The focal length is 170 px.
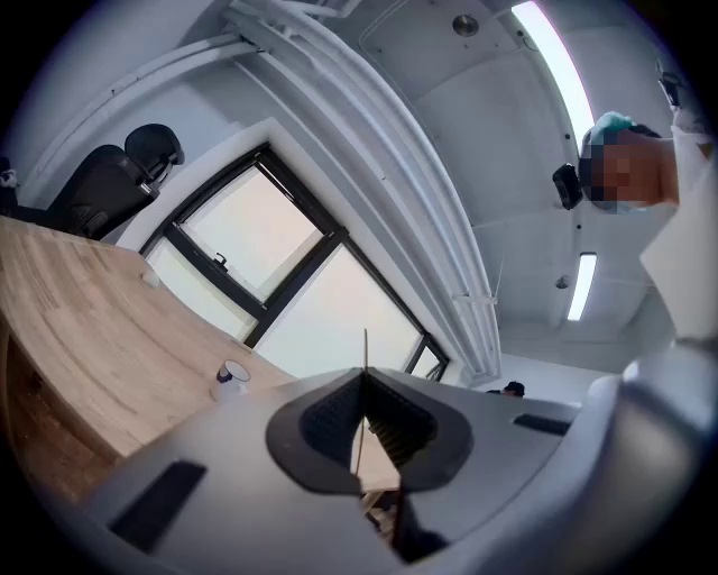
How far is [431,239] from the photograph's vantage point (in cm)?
111.6

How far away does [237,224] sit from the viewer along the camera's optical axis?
92.1 cm

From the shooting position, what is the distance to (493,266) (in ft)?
6.759

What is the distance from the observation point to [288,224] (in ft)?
3.660

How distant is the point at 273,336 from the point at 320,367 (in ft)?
1.560

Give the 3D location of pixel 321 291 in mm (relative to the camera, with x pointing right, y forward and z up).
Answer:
(-297, 1288, -38)

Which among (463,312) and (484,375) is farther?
(484,375)

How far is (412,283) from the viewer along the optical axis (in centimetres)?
139.4

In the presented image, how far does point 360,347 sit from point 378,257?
831mm

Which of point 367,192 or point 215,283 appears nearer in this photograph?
point 215,283

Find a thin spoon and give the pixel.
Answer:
(365, 357)

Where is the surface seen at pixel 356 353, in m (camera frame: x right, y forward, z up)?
(-0.034, 1.491, -0.612)

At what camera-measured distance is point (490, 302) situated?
121.4 centimetres

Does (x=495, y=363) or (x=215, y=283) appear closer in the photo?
(x=215, y=283)

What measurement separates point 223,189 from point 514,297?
3687 mm

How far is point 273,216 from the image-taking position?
1.048 metres

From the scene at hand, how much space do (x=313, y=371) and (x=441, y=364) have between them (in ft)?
6.578

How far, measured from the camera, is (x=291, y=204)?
1.110 meters
